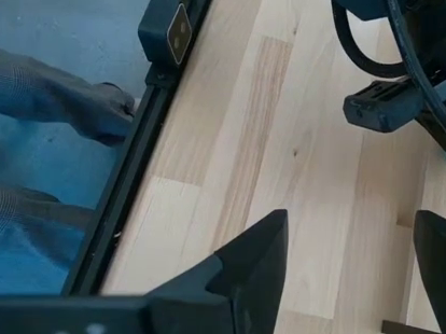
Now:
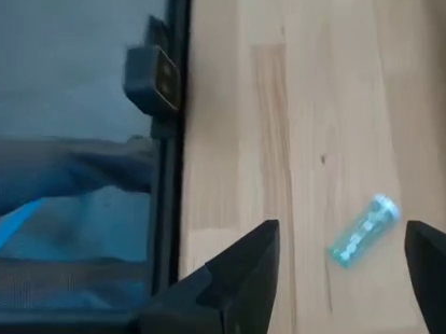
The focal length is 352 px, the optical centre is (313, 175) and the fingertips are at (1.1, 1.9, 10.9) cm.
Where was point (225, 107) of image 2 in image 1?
[223, 79]
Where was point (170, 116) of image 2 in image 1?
[170, 70]
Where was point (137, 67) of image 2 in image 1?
[156, 14]
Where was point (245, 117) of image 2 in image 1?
[238, 93]
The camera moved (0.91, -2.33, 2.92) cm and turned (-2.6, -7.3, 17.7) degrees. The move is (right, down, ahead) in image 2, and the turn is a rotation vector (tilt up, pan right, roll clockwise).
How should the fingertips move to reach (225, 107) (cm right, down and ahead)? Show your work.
Same point in image 1: (223, 79)
Lens distortion: small
Corrected for the turn = (223, 79) rotated by (2.6, 7.3, -17.7) degrees = (241, 90)
Shift in y = 90 - 107 = -17 px
Pixels from centre = 90 - 175 = -85 px
Depth = (focal length * move down - pixels from centre * move ahead) / shift = (352 * (-2.33) - (-85) * 2.92) / (-17) = (-820.16 - (-248.2)) / (-17) = -571.96 / (-17) = 33.6 cm
Right of the camera = (x - centre x) * depth / focal length = (225 - 313) * 33.6 / 352 = -8.4 cm
Down from the camera = (y - centre y) * depth / focal length = (107 - 175) * 33.6 / 352 = -6.5 cm
Offset = (right, down, depth) - fingertips = (-8.4, -6.5, 33.6) - (1.1, 1.9, 10.9) = (-9.5, -8.4, 22.7) cm
Would closing now pinch that exact spot? no
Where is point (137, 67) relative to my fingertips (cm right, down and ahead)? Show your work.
Same point in image 1: (156, 14)
Lens distortion: small
Corrected for the turn = (156, 14) rotated by (2.6, 7.3, -17.7) degrees = (163, 51)
Shift in x = 163 - 137 = 26 px
Pixels from centre = 163 - 313 = -150 px
Depth = (focal length * move right - pixels from centre * move ahead) / shift = (352 * 0.91 - (-150) * 2.92) / 26 = (320.32 - (-438)) / 26 = 758.32 / 26 = 29.2 cm
Right of the camera: about -14.7 cm
Down from the camera: about -9.1 cm
Offset = (right, down, depth) - fingertips = (-14.7, -9.1, 29.2) - (1.1, 1.9, 10.9) = (-15.8, -11.0, 18.3) cm
Would closing now pinch that exact spot? no
